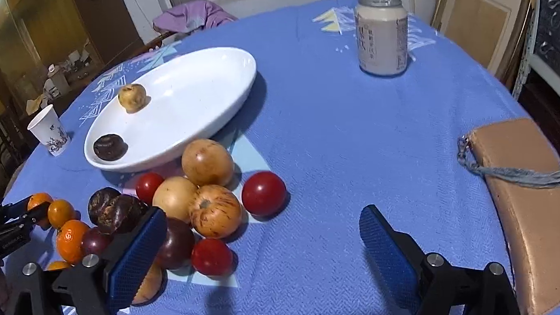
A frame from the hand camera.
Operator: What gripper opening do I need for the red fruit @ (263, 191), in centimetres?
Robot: Something like 3.2 centimetres.
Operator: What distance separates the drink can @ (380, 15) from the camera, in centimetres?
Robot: Maybe 22.2 centimetres.
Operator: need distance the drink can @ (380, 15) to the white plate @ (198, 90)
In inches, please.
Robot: I get 10.2 inches.
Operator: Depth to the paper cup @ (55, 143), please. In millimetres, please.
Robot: About 349 millimetres.
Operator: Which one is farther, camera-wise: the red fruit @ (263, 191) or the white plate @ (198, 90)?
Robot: That's the white plate.
